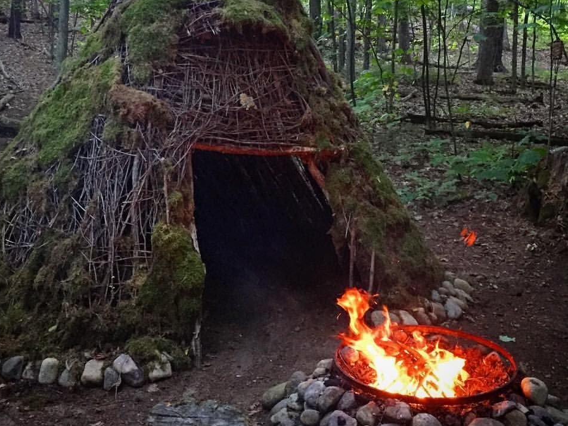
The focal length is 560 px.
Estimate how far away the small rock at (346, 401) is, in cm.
336.1
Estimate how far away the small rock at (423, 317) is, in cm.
485.5
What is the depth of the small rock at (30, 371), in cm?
404.7
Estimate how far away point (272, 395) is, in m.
3.826
